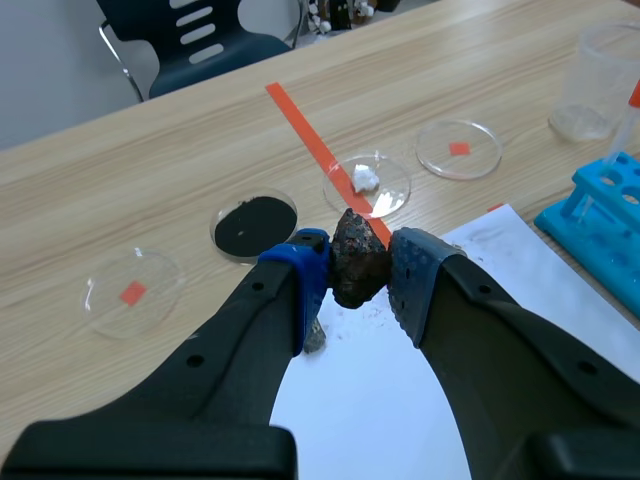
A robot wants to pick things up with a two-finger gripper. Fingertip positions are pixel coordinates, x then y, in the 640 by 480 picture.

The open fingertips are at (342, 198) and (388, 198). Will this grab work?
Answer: No

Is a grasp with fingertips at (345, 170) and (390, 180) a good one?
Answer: Yes

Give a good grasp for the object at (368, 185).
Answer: [[342, 182], [388, 182]]

